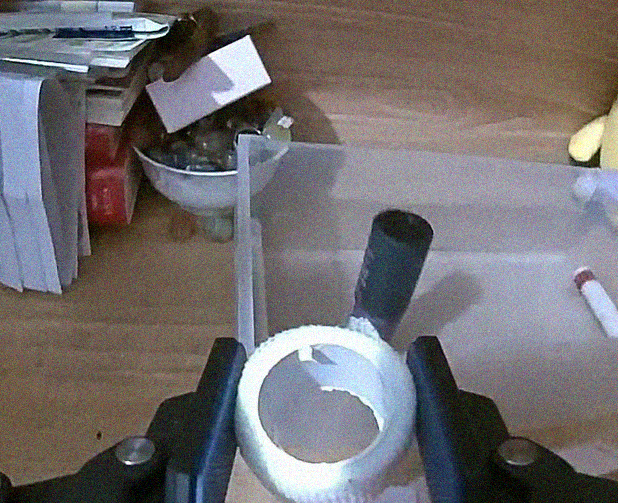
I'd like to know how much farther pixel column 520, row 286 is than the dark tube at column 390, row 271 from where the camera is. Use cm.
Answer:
13
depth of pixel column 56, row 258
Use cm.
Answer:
26
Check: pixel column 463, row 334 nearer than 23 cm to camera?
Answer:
No.
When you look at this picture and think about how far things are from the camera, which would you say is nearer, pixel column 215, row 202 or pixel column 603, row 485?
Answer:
pixel column 603, row 485
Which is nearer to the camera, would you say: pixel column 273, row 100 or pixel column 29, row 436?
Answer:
pixel column 29, row 436
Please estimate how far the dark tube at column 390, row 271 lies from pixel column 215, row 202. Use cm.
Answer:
15
